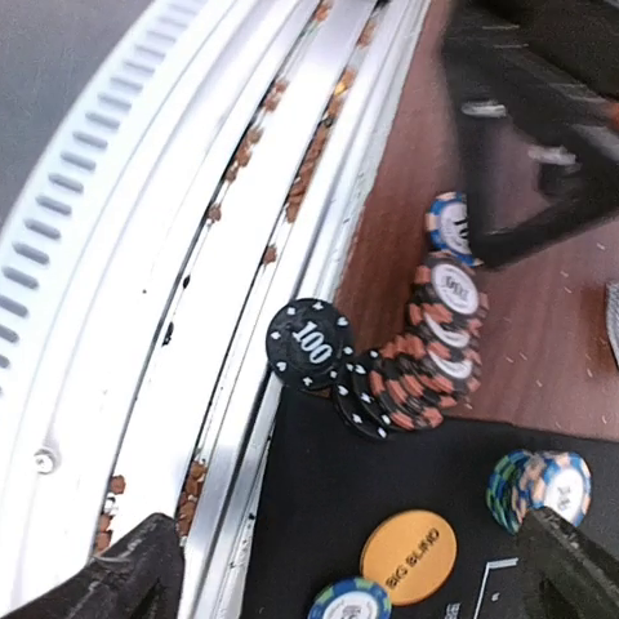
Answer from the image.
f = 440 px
Operator: How far does the arm still need to advance before the fingertips are even with the blue chip located at <361, 599>? Tell me briefly.
Robot: About 1.4 in, forward only.
Operator: Would the gripper still be short of the orange BIG BLIND disc after advancing 4.5 in in the direction it points? (Y/N)
Robot: N
Operator: To point the jaws dead-on at the orange BIG BLIND disc, how much should they move horizontally and vertically in the tool frame? Reply in plain English.
Robot: 1.1 in right and 3.5 in down to line up with the orange BIG BLIND disc.
Operator: how much do i slide the jaws over and up or down so they're lined up on the blue chip located at <361, 599>
Tell me briefly.
Robot: 0.2 in right and 3.8 in down, roughly.
